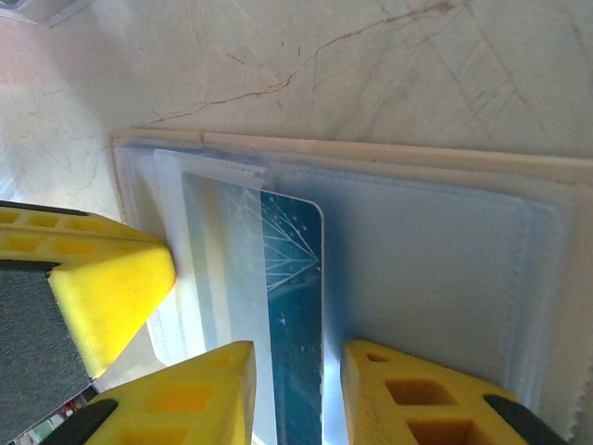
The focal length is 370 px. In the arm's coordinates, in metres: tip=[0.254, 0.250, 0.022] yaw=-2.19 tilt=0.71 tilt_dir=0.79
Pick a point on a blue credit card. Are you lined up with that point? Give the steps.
Blue credit card: at (296, 307)
Going straight down, the gripper lands at: (311, 350)
Offset right in the picture ≈ -0.005 m
Offset up in the picture ≈ 0.012 m
Picture right, in the arm's axes = (cos(yaw), sin(yaw)) = (cos(-2.19), sin(-2.19)) = (-0.580, -0.814)
Picture up, in the arm's axes = (-sin(yaw), cos(yaw)) = (0.814, -0.580)
Move = offset right · picture right + offset up · picture up = -0.005 · (-0.580, -0.814) + 0.012 · (0.814, -0.580) = (0.013, -0.003) m
Goal = tip + move = (0.254, 0.250) + (0.013, -0.003) = (0.267, 0.247) m
Length of the move = √(0.013² + (-0.003)²) = 0.013 m
Lined up (within 0.02 m)? 0.013 < 0.02, so yes
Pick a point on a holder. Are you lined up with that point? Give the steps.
Holder: at (426, 269)
Going straight down, the gripper lands at: (311, 350)
Offset right in the picture ≈ 0.026 m
Offset up in the picture ≈ 0.029 m
Picture right, in the arm's axes = (cos(yaw), sin(yaw)) = (cos(-2.19), sin(-2.19)) = (-0.580, -0.814)
Picture up, in the arm's axes = (-sin(yaw), cos(yaw)) = (0.814, -0.580)
Move = offset right · picture right + offset up · picture up = 0.026 · (-0.580, -0.814) + 0.029 · (0.814, -0.580) = (0.009, -0.038) m
Goal = tip + move = (0.254, 0.250) + (0.009, -0.038) = (0.263, 0.212) m
Length of the move = √(0.009² + (-0.038)²) = 0.039 m
Lined up (within 0.02 m)? 0.039 ≥ 0.02, so no
